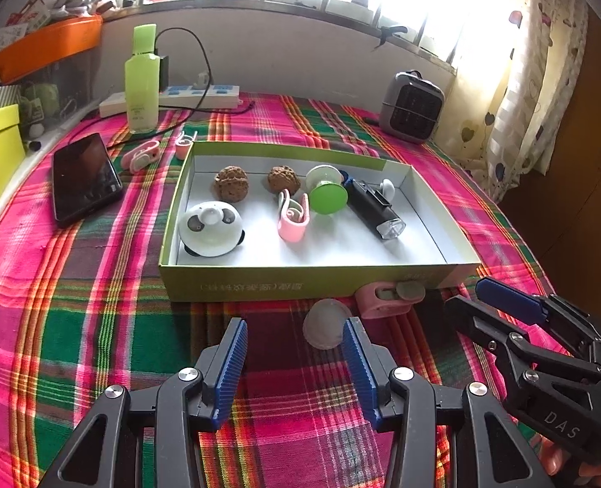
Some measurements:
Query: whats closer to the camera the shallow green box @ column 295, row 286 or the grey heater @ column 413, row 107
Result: the shallow green box
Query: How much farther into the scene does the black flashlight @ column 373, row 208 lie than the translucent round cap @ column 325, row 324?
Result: about 79 mm
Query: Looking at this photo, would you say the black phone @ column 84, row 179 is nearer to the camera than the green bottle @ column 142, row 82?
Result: yes
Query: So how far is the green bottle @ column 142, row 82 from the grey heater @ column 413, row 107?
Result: about 439 mm
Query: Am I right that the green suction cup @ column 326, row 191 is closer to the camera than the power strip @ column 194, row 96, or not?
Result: yes
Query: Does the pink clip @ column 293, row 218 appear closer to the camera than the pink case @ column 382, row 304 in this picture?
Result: no
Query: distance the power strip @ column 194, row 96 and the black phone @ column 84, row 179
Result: about 236 mm
